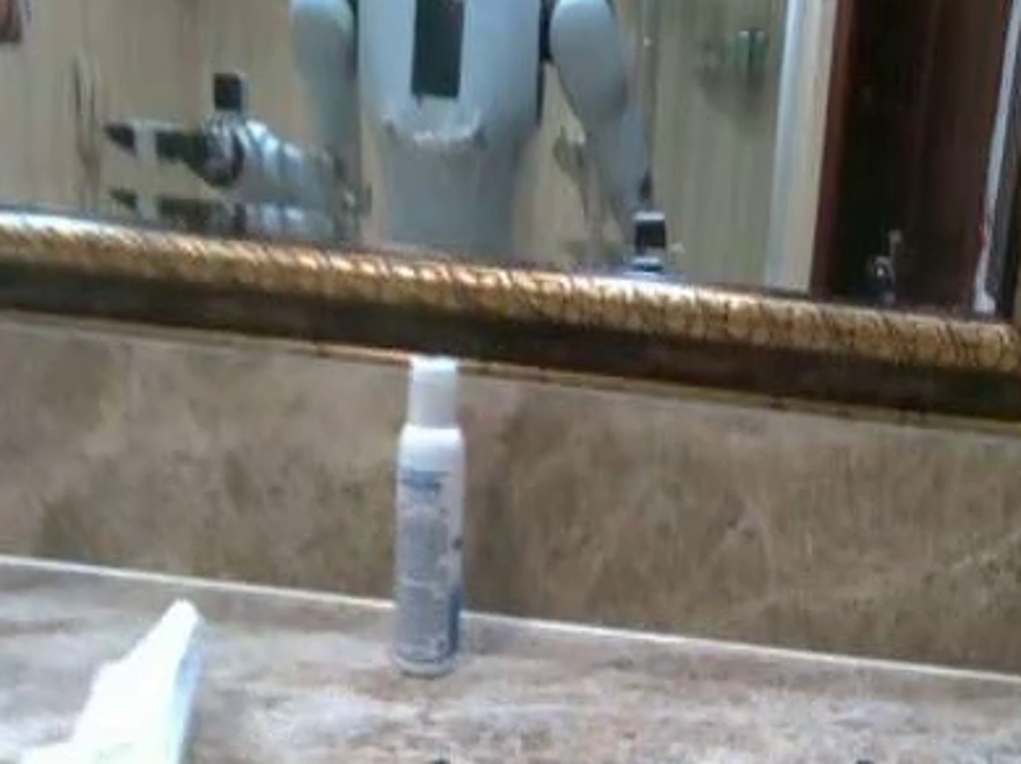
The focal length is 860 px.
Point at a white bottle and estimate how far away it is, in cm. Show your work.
Pixel: (430, 440)
Endpoints: (396, 517), (461, 518)
Size in the image = √((461 − 396)² + (518 − 517)²) = 65 px
True size ≈ 3.7 cm
Distance = focal length × true size / size in the image = 860 × 3.7 / 65 = 49.0 cm
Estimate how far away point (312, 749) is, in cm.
43.1
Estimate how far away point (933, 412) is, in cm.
55.9
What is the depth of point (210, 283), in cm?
54.9
